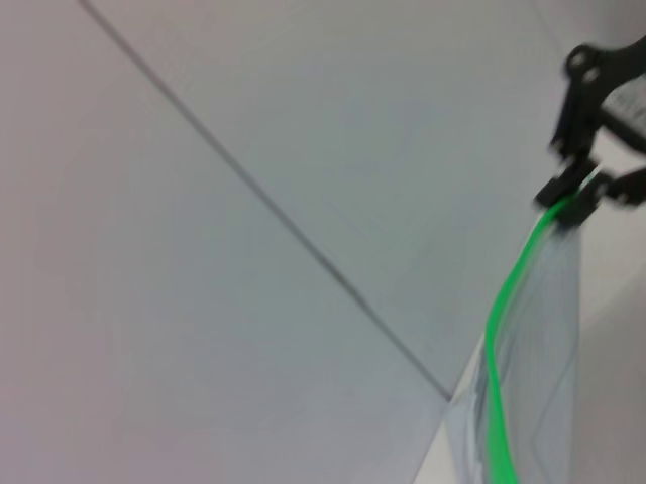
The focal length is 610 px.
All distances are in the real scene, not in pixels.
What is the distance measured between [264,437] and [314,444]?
0.039 meters

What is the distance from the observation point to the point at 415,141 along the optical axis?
47.4 cm

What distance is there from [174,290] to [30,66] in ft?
0.458

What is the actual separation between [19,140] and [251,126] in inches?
5.22

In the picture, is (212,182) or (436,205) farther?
(436,205)

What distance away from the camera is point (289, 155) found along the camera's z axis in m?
0.402

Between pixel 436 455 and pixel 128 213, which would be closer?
pixel 128 213

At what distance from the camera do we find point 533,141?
1.867 feet

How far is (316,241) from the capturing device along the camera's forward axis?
0.414 meters

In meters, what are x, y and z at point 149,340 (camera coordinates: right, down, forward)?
(-0.094, 0.054, 0.349)

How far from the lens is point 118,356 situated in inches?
13.28

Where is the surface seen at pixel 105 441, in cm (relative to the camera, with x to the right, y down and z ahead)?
(-11.3, 10.5, 33.2)

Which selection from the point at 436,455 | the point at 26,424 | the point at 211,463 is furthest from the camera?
the point at 436,455

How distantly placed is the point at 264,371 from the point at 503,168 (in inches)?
11.35

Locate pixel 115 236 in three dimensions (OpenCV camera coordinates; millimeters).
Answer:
(-111, -5, 340)

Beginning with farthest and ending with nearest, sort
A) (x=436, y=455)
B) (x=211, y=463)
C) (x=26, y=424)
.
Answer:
(x=436, y=455) → (x=211, y=463) → (x=26, y=424)

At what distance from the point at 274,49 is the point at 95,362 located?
0.723 ft

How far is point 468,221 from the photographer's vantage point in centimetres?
50.9

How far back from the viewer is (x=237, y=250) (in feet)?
1.238

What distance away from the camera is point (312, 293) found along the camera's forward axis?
1.345 ft

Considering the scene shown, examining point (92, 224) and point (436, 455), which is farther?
point (436, 455)

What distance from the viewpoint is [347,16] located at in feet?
1.438

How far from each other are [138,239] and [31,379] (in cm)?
9.0
